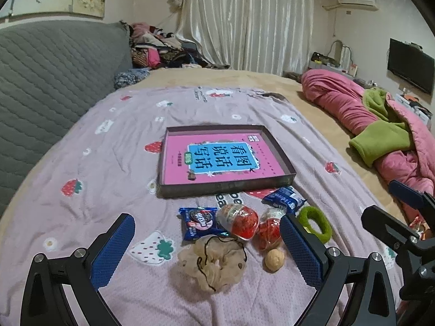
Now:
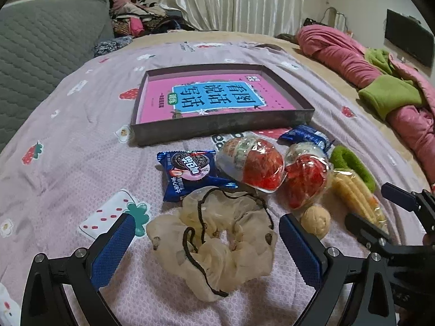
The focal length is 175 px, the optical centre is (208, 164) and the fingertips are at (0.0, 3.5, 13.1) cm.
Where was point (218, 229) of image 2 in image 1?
[214, 259]
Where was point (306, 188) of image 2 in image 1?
[269, 238]
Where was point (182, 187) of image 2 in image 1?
[195, 233]
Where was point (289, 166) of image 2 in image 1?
[261, 224]
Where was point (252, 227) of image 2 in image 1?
[233, 258]
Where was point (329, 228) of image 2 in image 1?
[284, 263]
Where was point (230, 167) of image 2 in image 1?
[225, 223]
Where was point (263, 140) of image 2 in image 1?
[246, 208]
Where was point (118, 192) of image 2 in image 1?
[154, 232]
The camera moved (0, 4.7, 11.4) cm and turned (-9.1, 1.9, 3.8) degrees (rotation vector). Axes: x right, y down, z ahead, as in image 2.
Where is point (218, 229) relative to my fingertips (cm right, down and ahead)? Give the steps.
In image 1: (214, 259)
Lens distortion: too large to triangulate
Depth by eye: about 12.9 cm
Right of the camera: about 0.8 cm
Down from the camera: about 5.1 cm
Offset = (right, down, depth) - fingertips = (0.8, 5.1, 12.9) - (0.0, 3.5, 13.1) = (0.8, 1.6, -0.2) cm
If I closed now, would that point be between the fingertips? maybe
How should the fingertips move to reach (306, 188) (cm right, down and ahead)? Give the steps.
In image 1: (269, 238)
Lens distortion: significant, but it mostly cancels in the depth
Without the rotation = (269, 238) rotated by (9.1, -1.9, -3.8) degrees = (263, 203)
Disparity in x = 263 - 306 = -43 px
Pixels from centre = 263 - 208 = 55 px
Depth = (focal length * move right - pixels from centre * move ahead) / disparity = (175 * 0 - 55 * 11.4) / (-43) = (0 - 627) / (-43) = -627 / (-43) = 14.6 cm
Right of the camera: about 9.3 cm
Down from the camera: about 2.2 cm
Offset = (right, down, depth) - fingertips = (9.3, 2.2, 14.6) - (0.0, 3.5, 13.1) = (9.3, -1.3, 1.5) cm
If I closed now, would that point be between the fingertips? no
